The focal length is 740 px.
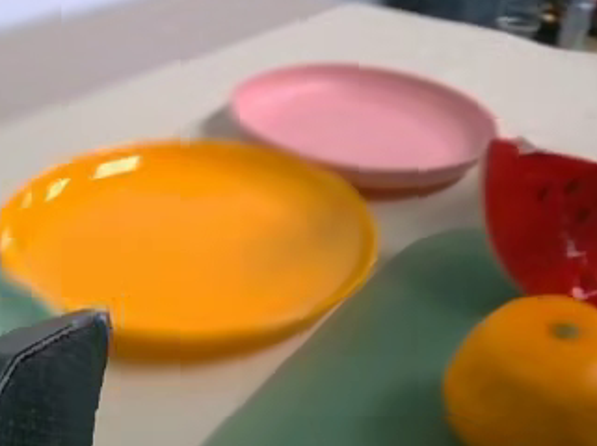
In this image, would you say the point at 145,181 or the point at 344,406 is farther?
the point at 145,181

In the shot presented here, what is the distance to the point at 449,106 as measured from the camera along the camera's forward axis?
582mm

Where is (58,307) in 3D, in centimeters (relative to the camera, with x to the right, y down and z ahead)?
(-10.1, 3.6, 30.8)

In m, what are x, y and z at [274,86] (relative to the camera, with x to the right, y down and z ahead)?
(-0.019, -0.109, 0.596)

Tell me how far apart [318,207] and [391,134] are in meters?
0.15

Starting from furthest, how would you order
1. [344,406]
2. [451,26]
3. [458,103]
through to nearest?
1. [451,26]
2. [458,103]
3. [344,406]

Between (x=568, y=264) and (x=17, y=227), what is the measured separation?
0.892 ft

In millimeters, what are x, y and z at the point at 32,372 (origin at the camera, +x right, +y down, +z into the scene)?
(-28, 16, 76)

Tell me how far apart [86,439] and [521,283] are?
286 millimetres

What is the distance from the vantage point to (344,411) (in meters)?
0.29

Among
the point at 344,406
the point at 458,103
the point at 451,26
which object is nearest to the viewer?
the point at 344,406

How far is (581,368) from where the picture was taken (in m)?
0.24

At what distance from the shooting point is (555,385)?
23.4 centimetres

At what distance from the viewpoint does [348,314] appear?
34.9 cm

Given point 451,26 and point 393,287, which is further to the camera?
point 451,26

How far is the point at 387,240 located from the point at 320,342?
10.9 centimetres

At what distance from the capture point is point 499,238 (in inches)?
13.58

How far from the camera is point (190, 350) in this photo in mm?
316

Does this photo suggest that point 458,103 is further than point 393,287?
Yes

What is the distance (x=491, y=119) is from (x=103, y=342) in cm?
48.0

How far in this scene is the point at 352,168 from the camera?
45.5 centimetres

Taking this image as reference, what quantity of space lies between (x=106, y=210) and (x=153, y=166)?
0.05m

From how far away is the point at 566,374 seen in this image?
235 millimetres
